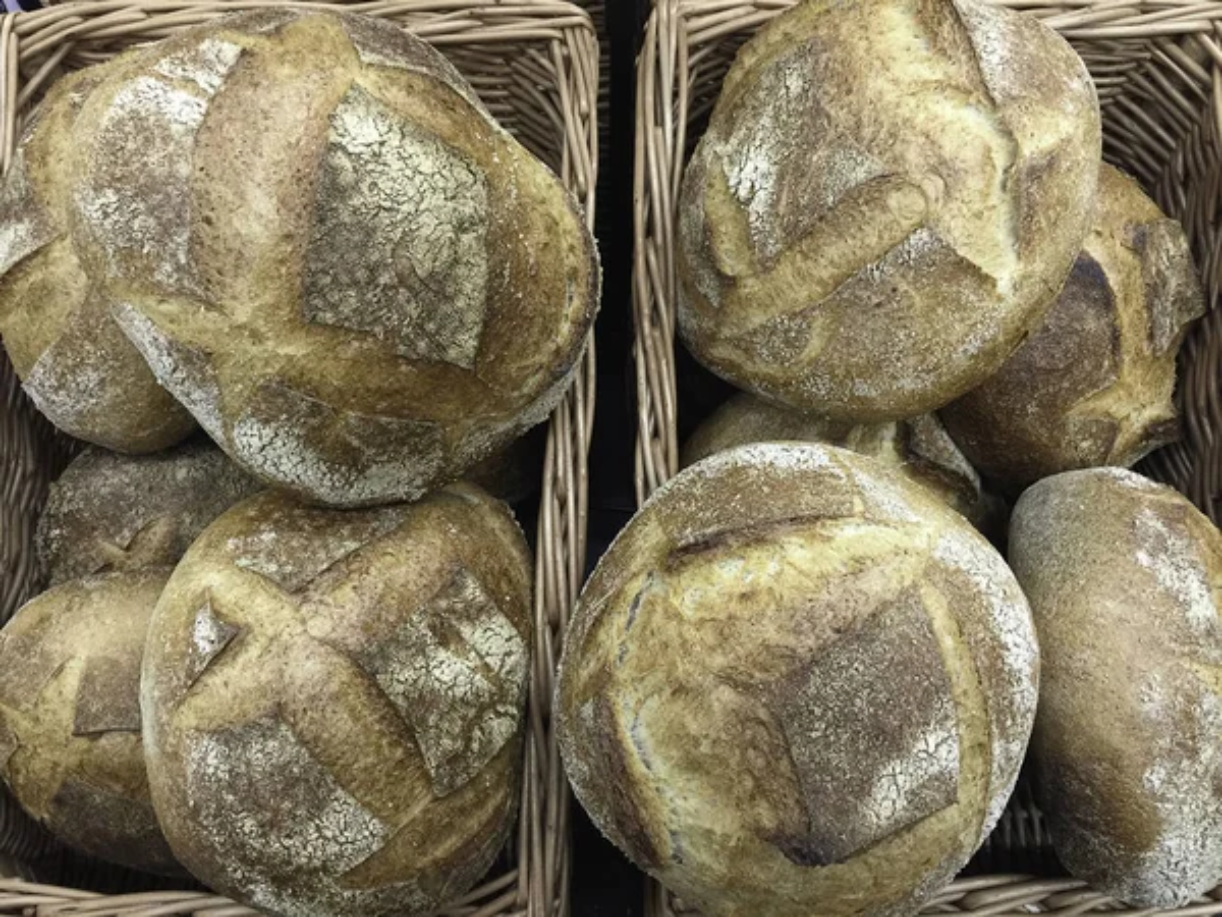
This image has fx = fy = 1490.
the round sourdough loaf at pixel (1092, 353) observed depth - 84 cm
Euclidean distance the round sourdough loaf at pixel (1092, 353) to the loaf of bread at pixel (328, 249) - 43 cm
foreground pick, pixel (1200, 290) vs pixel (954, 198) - pixel (954, 198)
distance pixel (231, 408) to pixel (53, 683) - 20 cm
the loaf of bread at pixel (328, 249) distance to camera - 67 cm
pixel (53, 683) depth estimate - 79 cm
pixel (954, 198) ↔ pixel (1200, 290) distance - 24 cm
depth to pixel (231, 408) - 71 cm
